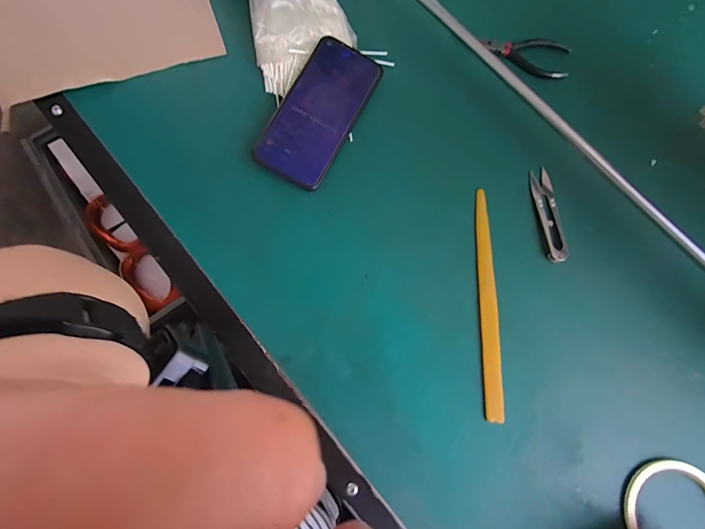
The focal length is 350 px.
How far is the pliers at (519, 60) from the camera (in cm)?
40.4
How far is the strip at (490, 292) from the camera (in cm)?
34.4
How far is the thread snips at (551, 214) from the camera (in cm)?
36.2
